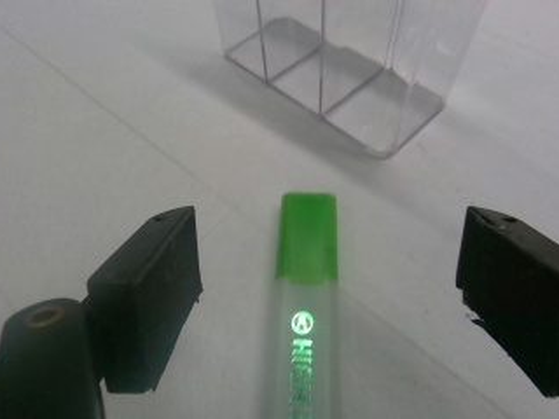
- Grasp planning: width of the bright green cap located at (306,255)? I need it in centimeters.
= 2.2
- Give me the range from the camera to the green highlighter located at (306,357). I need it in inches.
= 5.0
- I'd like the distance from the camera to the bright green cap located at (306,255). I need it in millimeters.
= 147
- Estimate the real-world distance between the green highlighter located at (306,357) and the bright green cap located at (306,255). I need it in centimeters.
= 3.7
